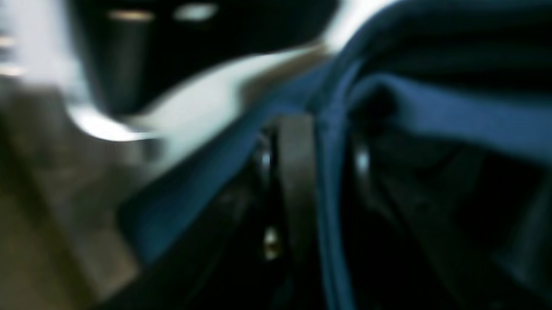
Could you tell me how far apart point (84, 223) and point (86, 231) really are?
4 mm
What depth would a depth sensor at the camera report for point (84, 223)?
169 mm
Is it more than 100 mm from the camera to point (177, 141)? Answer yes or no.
yes
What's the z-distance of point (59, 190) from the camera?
174 mm
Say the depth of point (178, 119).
171 mm
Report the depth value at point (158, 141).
172 mm
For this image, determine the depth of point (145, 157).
171 mm
